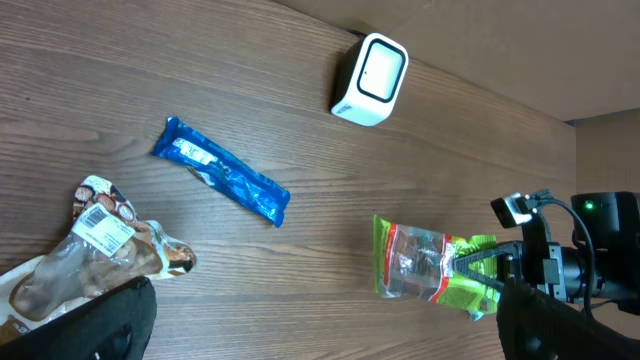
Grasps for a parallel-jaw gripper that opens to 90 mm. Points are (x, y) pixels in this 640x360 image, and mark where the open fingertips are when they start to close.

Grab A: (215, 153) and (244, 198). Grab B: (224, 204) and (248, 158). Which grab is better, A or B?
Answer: B

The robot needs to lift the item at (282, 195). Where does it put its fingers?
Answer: [[212, 196], [239, 152]]

